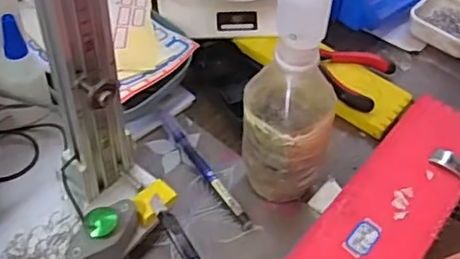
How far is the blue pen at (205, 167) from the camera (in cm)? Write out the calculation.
Opposite edges: (162, 113), (248, 228)
Physical span across the view ≈ 12.5 cm
Span in pixels = √((248 − 162)² + (228 − 113)²) = 144 px
Focal length ≈ 570 px
Distance = focal length × physical span ÷ span in pixels = 570 × 12.5 ÷ 144 = 49.5 cm
